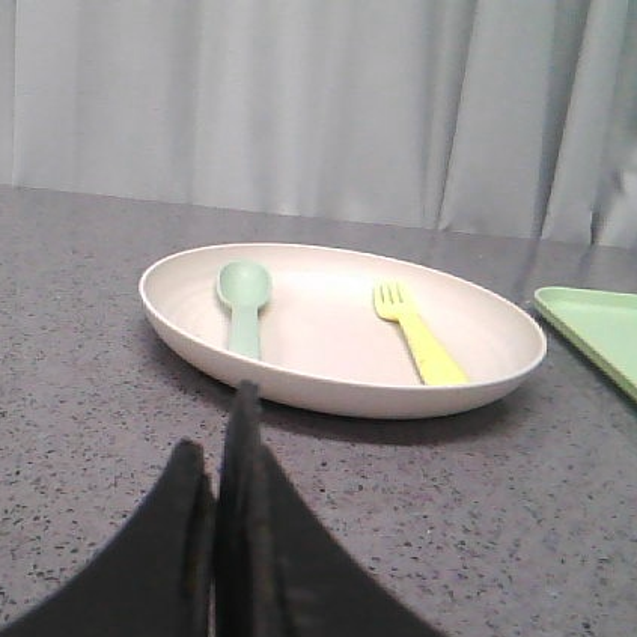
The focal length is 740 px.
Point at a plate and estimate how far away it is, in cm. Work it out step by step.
Position in the image: (335, 360)
Opposite edges: (142, 299), (536, 364)
Apparent size = √((536 - 142)² + (364 - 299)²) = 399 px
Physical size ≈ 20.6 cm
Distance from the camera = focal length × physical size / apparent size = 740 × 20.6 / 399 = 38.2 cm
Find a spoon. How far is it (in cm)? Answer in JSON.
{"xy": [244, 285], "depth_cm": 46.8}
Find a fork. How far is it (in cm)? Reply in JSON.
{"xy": [395, 304], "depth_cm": 48.2}
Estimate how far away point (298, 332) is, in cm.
44.5
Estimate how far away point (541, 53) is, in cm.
70.3
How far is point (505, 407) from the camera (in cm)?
38.5
